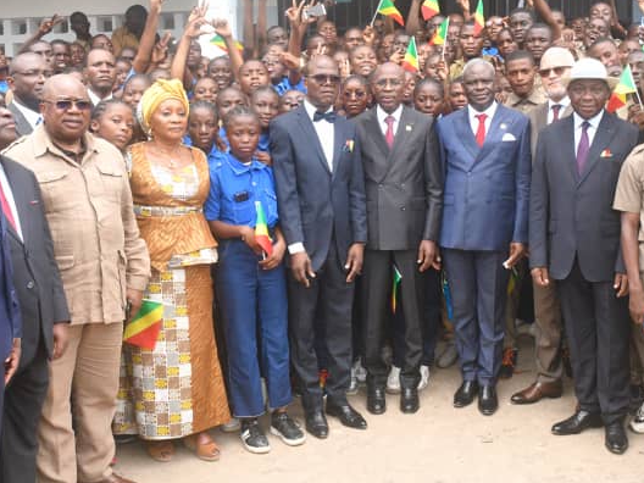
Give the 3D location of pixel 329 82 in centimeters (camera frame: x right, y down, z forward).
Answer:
(5, -90, 523)

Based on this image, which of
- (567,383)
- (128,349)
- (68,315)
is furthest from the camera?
(567,383)

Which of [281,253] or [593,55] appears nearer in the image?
[281,253]

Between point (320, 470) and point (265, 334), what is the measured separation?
808mm

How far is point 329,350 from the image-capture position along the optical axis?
5.35 meters

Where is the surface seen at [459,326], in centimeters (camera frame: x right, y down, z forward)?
(80, 49, 545)

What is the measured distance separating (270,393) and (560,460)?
5.17 feet

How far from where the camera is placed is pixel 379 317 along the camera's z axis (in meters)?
5.43

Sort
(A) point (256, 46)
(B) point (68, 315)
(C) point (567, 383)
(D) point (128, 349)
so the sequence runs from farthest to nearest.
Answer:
(A) point (256, 46) → (C) point (567, 383) → (D) point (128, 349) → (B) point (68, 315)

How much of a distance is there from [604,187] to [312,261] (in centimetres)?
162

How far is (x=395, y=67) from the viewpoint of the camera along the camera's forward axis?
5368 millimetres

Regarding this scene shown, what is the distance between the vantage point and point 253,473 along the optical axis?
4.76m

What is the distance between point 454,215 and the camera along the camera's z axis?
17.3 ft

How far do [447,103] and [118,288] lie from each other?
9.20ft

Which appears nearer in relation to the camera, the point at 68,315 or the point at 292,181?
the point at 68,315

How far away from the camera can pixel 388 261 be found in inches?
214

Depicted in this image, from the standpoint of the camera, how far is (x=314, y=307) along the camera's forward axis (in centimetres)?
529

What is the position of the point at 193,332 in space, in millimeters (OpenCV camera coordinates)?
(-651, 459, 4819)

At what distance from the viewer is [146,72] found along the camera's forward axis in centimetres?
709

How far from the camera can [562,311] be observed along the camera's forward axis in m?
5.20

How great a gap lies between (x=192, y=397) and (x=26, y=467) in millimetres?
1020

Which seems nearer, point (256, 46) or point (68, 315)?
point (68, 315)

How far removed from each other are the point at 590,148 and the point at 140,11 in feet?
19.9
